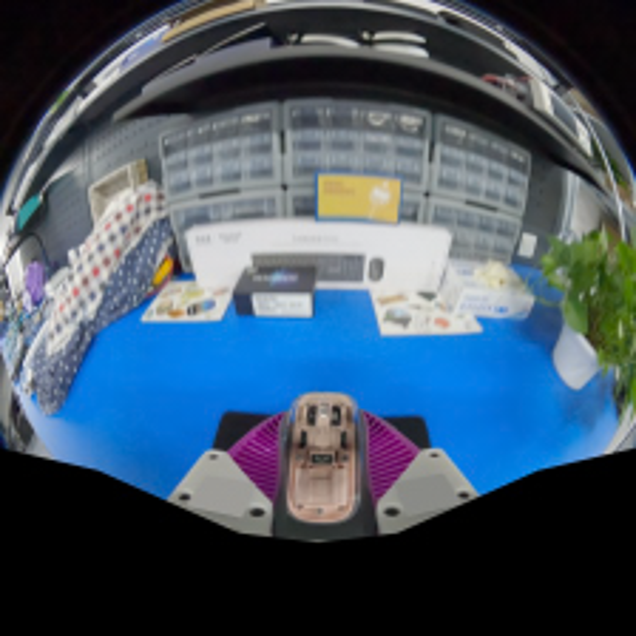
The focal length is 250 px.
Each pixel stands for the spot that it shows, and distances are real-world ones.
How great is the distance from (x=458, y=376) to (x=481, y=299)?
0.186 meters

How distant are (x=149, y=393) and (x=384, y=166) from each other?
58.0 cm

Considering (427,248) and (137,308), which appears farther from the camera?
(137,308)

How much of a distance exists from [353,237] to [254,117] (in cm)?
31.6

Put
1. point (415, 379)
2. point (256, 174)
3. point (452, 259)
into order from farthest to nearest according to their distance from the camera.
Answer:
point (452, 259)
point (256, 174)
point (415, 379)

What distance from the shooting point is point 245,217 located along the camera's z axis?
0.486 meters

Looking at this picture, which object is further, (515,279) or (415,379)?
(515,279)

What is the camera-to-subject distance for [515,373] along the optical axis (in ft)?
1.046

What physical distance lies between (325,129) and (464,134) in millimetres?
289

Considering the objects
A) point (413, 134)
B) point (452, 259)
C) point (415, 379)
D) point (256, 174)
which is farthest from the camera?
point (452, 259)

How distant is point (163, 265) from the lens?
0.522 meters

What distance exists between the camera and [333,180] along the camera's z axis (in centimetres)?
37.6

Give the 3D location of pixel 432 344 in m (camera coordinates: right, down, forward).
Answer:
(0.191, 0.046, 0.384)

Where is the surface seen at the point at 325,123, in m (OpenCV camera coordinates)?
(0.012, -0.362, 0.358)

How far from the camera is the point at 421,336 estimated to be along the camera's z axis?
0.401m

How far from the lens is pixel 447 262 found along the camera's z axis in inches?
18.74

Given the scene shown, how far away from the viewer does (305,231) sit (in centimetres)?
43.9

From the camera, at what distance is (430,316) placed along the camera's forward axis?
440 mm

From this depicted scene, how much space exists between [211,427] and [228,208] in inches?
16.90

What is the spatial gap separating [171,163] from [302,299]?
439 mm

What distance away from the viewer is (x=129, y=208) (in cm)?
42.3

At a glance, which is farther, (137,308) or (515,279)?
(137,308)

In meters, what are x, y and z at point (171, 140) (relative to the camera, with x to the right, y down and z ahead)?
(-0.324, -0.390, 0.361)
